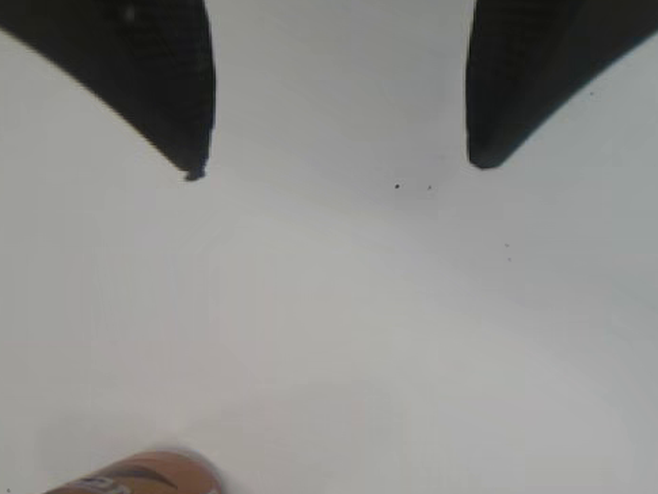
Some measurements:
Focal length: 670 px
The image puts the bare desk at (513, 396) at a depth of 0.247 metres.
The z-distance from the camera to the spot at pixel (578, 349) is 0.244 metres.
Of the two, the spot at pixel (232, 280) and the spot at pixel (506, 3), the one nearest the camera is the spot at pixel (506, 3).
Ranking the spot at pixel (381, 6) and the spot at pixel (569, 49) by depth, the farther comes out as the spot at pixel (381, 6).
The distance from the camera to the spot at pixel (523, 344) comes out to 0.249 metres.
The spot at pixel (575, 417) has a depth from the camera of 0.242 metres.
